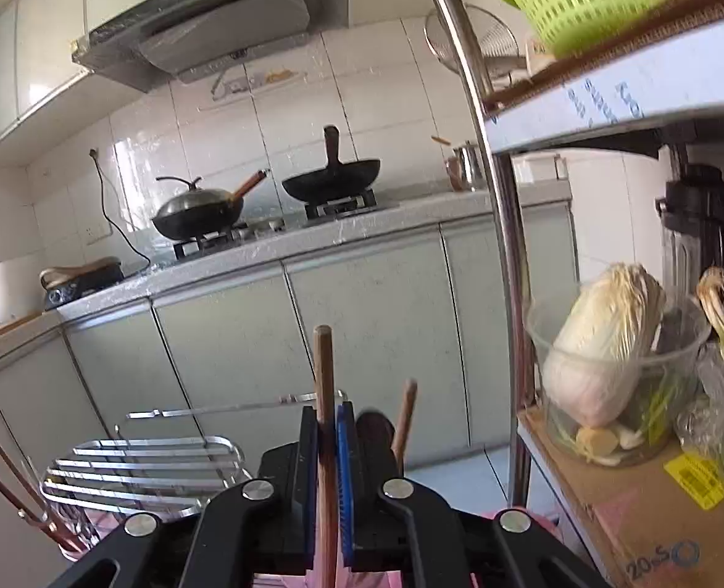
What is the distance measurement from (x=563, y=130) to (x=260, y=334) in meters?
0.859

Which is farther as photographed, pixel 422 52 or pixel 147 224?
pixel 147 224

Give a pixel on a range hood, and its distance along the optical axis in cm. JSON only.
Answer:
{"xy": [213, 28], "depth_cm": 100.5}

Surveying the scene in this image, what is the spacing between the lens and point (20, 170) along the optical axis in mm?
1266

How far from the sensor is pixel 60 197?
136.6cm

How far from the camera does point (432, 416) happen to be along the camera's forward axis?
1.039m

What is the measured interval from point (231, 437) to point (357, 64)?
55.99 inches

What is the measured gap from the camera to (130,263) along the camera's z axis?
4.764 ft

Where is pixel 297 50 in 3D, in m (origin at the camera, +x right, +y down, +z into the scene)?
(-0.231, -0.981, 1.286)

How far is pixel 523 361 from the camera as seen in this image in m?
0.486

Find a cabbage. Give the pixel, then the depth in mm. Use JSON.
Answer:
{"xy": [602, 343], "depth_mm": 340}

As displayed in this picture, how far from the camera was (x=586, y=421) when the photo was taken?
1.122ft

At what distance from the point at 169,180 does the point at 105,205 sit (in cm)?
35.2

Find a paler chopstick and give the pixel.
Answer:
(325, 380)

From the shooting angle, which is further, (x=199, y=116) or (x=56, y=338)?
(x=199, y=116)

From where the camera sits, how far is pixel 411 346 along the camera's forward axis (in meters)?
0.981

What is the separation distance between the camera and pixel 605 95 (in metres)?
0.187

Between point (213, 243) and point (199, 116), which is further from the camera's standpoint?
point (199, 116)

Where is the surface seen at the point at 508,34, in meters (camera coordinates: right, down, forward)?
(0.222, -0.380, 0.430)

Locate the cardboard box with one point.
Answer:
(694, 553)

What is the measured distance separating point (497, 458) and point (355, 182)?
37.52 inches
